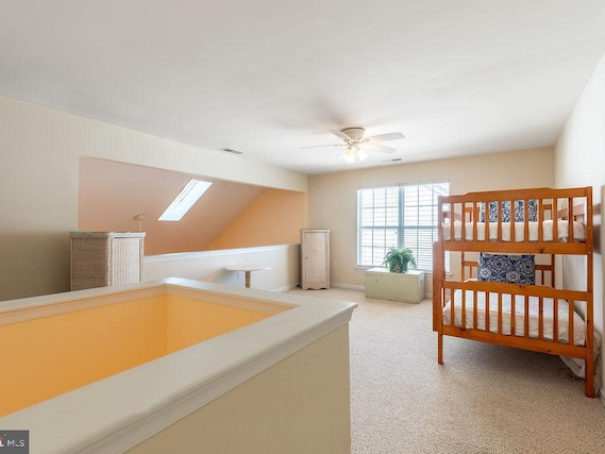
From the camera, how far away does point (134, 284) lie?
1.73 meters

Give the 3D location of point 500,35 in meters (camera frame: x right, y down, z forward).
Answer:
(1.14, -1.11, 1.88)

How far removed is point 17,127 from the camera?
2.60 meters

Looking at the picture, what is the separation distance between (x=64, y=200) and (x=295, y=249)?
3863mm

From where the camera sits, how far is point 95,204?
176 inches

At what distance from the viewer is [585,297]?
7.88 feet

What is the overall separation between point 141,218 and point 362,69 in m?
4.26

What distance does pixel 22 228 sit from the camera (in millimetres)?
2648

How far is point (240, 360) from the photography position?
77 cm

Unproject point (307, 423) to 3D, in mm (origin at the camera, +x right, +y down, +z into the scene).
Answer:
(17, 633, 1032)

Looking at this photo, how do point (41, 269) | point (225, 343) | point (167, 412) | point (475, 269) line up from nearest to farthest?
point (167, 412) < point (225, 343) < point (41, 269) < point (475, 269)

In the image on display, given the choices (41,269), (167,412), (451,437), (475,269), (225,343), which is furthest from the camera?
(475,269)

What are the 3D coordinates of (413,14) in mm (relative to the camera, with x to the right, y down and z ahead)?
(573, -1104, 1678)

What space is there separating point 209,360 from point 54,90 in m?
2.78

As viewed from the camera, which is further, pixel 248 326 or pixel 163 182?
pixel 163 182

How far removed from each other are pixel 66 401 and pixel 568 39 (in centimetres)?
282

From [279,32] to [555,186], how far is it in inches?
169

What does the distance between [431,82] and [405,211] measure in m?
3.29

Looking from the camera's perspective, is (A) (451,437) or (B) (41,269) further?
(B) (41,269)

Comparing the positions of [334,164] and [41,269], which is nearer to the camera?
[41,269]

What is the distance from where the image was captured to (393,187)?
560cm

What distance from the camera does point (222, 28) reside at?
5.78 ft

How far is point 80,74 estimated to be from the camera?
7.30 feet
